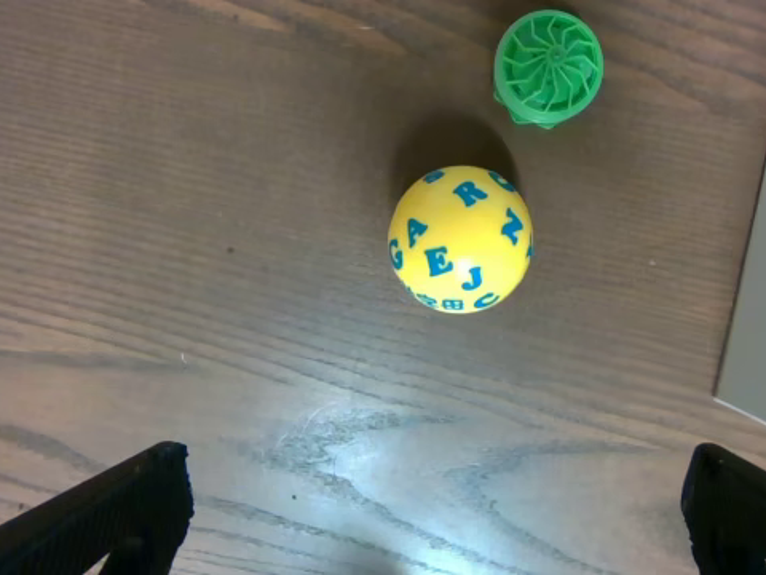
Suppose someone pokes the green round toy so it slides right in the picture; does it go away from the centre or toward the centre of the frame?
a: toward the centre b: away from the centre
b

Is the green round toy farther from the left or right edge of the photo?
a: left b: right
a

